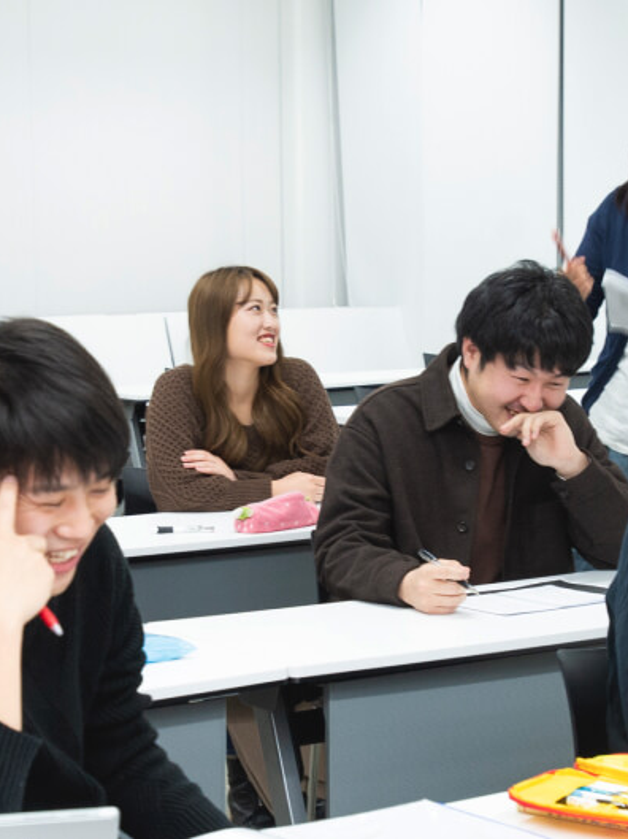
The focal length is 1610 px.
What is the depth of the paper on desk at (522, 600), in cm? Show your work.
Edges: (462, 610), (601, 593)
Actual size ≈ 21.7 cm
Apparent size = √((601 - 462)² + (610 - 593)²) = 140 px
Depth = focal length × actual size / apparent size = 1610 × 21.7 / 140 = 249.6 cm
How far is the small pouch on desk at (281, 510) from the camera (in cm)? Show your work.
Edges: (233, 521), (319, 507)
Actual size ≈ 17.5 cm
Apparent size = √((319 - 233)² + (521 - 507)²) = 87 px
Depth = focal length × actual size / apparent size = 1610 × 17.5 / 87 = 323.9 cm
